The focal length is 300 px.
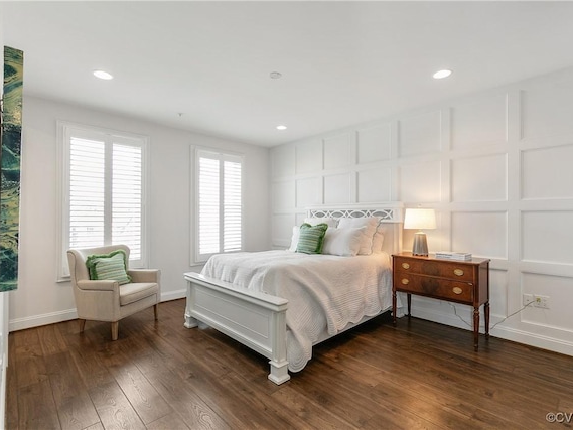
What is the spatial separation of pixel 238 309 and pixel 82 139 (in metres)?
2.95

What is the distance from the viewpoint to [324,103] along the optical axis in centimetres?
360

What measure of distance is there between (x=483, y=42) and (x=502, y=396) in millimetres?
2637

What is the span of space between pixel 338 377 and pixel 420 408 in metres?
0.60

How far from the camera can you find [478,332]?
119 inches

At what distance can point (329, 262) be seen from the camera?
3.01 metres

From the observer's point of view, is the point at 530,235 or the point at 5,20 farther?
the point at 530,235

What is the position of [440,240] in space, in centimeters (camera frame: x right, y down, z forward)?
(183, 30, 355)

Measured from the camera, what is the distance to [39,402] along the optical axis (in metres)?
2.04

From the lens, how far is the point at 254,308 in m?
2.57

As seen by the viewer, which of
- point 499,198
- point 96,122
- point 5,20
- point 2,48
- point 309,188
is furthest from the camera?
point 309,188

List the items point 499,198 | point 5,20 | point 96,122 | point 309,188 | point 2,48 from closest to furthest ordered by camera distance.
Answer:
point 2,48 < point 5,20 < point 499,198 < point 96,122 < point 309,188

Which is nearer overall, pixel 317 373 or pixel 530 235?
pixel 317 373

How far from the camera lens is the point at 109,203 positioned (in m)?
3.92

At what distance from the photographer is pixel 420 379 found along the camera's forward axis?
231 centimetres

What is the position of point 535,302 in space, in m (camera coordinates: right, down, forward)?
(2.43, 0.85, 2.92)

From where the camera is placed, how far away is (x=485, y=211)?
10.5 feet

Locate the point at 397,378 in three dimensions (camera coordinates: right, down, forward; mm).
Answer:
(863, 1272, 2331)

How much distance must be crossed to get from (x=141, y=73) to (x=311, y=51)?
163 cm

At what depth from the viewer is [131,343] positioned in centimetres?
297

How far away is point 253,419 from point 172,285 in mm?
3091

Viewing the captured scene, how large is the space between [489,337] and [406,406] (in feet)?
5.72

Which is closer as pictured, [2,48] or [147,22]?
[2,48]
